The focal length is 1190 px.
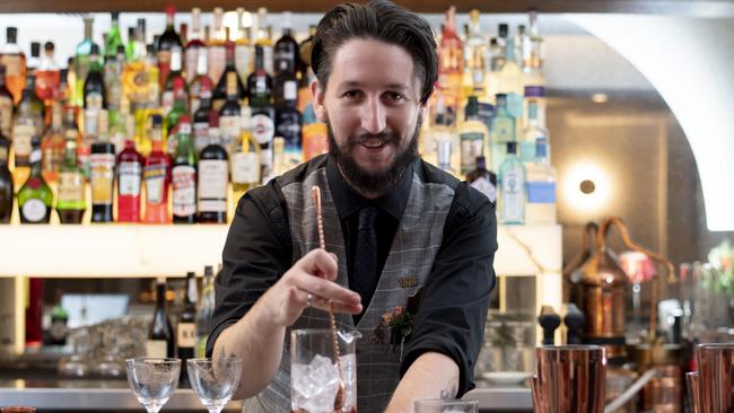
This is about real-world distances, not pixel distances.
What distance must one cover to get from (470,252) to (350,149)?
11.8 inches

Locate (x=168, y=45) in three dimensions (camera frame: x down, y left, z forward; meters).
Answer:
(-0.49, 0.60, 3.62)

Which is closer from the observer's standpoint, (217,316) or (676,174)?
(217,316)

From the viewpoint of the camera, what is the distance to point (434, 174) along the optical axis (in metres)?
2.10

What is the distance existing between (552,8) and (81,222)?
1.52 meters

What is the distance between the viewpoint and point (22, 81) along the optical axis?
3.69 m

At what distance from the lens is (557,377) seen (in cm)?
119

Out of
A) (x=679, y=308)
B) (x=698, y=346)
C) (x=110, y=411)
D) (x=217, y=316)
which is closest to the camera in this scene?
(x=698, y=346)

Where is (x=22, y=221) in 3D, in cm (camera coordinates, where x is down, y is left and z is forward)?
(4, 101, 348)

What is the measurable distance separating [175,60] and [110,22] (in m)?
0.58

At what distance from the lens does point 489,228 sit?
6.60 ft

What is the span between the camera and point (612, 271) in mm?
3490

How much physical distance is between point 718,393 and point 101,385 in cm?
228

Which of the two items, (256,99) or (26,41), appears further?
(26,41)

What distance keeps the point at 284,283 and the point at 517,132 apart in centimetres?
222

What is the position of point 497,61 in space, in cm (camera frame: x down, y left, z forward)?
(-44, -40, 361)

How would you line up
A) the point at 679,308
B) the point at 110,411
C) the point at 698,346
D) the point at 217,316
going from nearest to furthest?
the point at 698,346
the point at 217,316
the point at 110,411
the point at 679,308

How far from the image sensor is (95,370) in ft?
11.2

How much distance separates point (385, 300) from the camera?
77.1 inches

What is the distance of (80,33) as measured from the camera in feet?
13.4

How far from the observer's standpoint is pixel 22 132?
3529 mm

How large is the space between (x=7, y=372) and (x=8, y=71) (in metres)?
0.92
